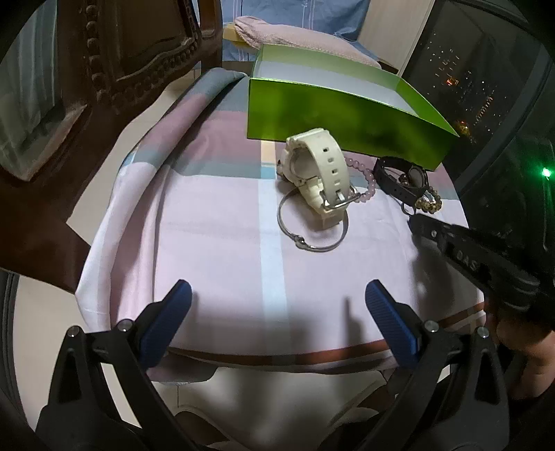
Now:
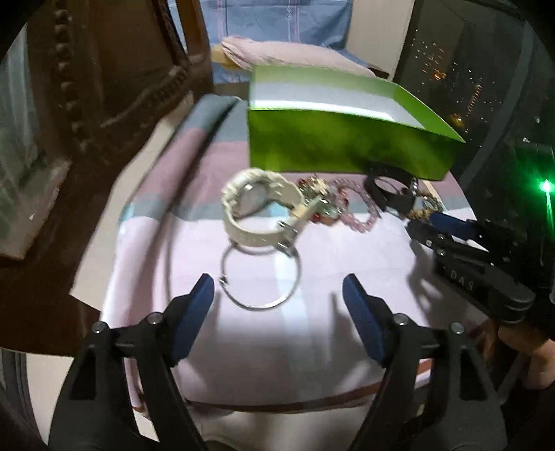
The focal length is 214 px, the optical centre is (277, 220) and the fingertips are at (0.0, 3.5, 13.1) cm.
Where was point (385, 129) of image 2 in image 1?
[382, 113]
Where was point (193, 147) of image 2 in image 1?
[196, 109]
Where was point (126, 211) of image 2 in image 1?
[128, 158]
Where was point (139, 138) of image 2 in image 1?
[148, 97]
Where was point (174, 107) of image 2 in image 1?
[183, 74]
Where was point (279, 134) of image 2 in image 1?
[279, 105]
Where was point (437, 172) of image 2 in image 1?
[430, 162]
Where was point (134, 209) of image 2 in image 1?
[135, 157]
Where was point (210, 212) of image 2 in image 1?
[206, 169]
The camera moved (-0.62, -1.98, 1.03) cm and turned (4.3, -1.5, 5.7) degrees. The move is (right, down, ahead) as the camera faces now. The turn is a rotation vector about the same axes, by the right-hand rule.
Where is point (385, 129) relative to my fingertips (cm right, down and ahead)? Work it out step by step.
Same point in image 1: (382, 113)
Lens distortion: too large to triangulate
Depth ≈ 17.7 cm
Right of the camera ≈ 10.7 cm
Down from the camera ≈ -8.9 cm
Offset = (right, down, depth) − fingertips = (10.7, -8.9, 17.7) − (0.0, 3.5, 13.1) = (10.7, -12.4, 4.6) cm
Would closing now pinch that exact spot? no
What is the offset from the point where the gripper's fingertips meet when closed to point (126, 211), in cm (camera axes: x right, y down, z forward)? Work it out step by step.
Same point in image 1: (128, 158)
Lens distortion: too large to triangulate
Depth ≈ 12.4 cm
Right of the camera ≈ -10.7 cm
Down from the camera ≈ -0.6 cm
Offset = (right, down, depth) − fingertips = (-10.7, -0.6, 12.4) − (0.0, 3.5, 13.1) = (-10.7, -4.1, -0.7) cm
Would closing now pinch that exact spot? no
